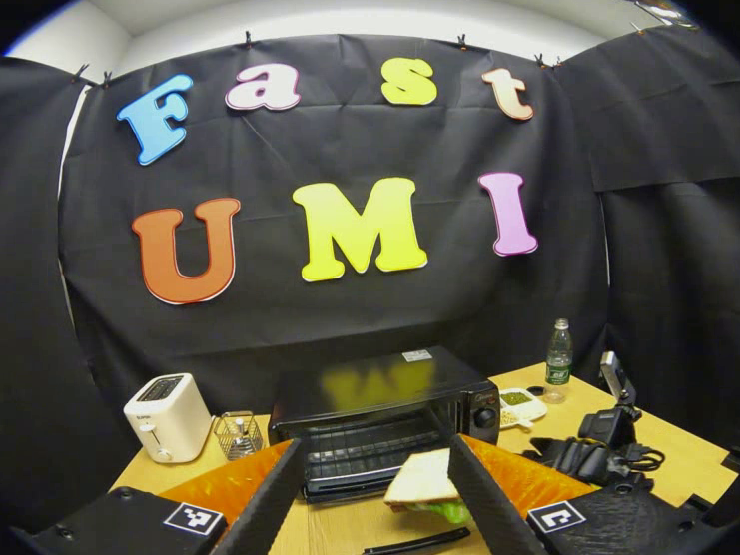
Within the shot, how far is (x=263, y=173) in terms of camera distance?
73.3cm

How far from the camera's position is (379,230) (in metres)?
0.789

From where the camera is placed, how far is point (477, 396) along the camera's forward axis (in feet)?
1.206

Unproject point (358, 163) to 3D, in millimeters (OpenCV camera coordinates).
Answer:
(-32, -340, 784)

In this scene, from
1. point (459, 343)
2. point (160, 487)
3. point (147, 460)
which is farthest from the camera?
point (459, 343)

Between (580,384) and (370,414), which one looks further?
(580,384)

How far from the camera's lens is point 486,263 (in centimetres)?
82.7

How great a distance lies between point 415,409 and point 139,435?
0.514 meters

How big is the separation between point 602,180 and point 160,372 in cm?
146.3

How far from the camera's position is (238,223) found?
28.19 inches

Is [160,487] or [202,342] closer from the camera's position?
[160,487]

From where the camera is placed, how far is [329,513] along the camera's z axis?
33.1 centimetres

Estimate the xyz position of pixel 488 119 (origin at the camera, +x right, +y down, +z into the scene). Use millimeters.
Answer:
(359, -570, 830)

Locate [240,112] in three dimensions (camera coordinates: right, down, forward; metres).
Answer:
(-0.350, -0.518, 0.706)

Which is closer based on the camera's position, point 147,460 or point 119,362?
point 147,460

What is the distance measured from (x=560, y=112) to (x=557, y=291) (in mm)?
712

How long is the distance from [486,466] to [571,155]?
42.92 inches

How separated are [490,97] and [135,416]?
4.302 feet

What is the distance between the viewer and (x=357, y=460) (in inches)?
16.67

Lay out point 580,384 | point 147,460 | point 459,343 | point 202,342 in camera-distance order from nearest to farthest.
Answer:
1. point 147,460
2. point 580,384
3. point 202,342
4. point 459,343

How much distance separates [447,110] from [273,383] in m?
0.998

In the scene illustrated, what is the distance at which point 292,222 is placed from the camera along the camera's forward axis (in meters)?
0.745

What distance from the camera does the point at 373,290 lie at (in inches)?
30.61
